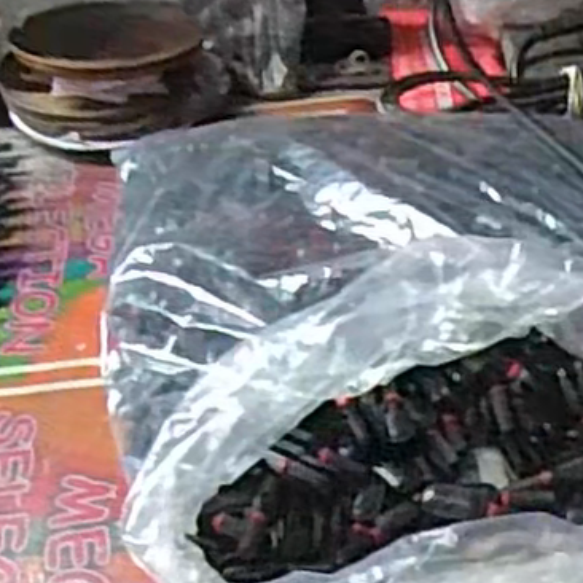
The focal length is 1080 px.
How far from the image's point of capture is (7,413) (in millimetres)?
475

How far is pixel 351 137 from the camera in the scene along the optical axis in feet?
1.74

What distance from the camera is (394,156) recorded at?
513 mm

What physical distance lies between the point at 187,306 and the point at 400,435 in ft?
0.37

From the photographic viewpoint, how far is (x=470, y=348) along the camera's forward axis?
414 millimetres

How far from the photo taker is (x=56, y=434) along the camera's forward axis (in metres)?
0.46

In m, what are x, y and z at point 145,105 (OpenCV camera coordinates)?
(-0.088, -0.112, 0.663)

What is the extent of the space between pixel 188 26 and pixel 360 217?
32.6cm

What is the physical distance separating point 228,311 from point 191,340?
20 millimetres

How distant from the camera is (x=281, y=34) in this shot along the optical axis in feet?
2.22

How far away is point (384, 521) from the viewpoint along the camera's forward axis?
39.3 centimetres

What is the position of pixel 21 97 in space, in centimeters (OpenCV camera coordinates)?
(-16.2, -11.5, 65.5)

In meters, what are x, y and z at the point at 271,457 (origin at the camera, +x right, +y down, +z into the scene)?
(-0.008, 0.064, 0.410)

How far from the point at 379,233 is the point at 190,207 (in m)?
0.10

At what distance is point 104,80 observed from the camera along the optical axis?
65.8 centimetres

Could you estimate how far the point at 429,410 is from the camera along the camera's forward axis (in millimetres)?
441
